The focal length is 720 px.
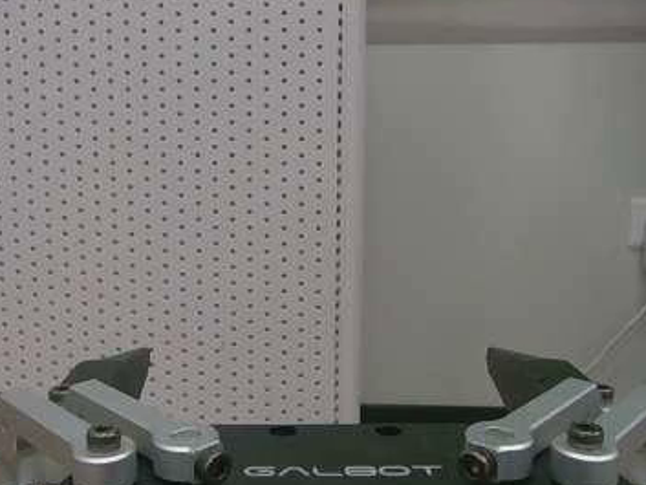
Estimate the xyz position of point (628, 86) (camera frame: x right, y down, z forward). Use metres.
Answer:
(0.504, -0.258, 1.204)

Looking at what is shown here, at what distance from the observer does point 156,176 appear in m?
0.710

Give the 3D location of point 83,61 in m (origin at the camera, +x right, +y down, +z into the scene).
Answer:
(-0.237, -0.179, 0.689)

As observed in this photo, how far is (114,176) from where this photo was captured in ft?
2.332

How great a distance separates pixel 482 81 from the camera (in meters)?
1.205

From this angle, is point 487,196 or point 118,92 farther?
point 487,196

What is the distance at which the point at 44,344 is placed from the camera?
746mm

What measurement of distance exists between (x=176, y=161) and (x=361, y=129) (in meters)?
0.187

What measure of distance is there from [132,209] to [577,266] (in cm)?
83.7

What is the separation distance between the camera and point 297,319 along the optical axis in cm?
73.5

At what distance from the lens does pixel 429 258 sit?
4.159ft

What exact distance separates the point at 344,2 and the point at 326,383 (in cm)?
38.1

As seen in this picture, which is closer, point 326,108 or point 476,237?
point 326,108

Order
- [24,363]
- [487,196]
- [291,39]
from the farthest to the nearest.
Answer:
[487,196] → [24,363] → [291,39]

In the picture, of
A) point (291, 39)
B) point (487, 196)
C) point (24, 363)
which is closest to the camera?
point (291, 39)

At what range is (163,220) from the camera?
71.8cm

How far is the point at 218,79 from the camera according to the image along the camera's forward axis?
2.267 ft

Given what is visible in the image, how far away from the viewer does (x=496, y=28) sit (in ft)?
3.895

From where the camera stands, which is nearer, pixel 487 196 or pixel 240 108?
pixel 240 108

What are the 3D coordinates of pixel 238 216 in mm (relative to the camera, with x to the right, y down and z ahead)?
(-85, -26, 716)

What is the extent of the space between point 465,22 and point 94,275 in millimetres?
766

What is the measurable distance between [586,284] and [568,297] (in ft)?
0.124

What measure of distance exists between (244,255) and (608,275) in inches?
31.02
